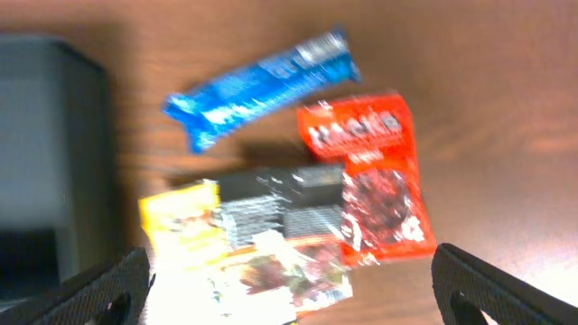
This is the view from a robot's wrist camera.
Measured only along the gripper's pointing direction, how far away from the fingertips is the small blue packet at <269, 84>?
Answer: About 192 mm.
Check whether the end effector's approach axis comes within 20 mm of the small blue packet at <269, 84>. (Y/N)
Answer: N.
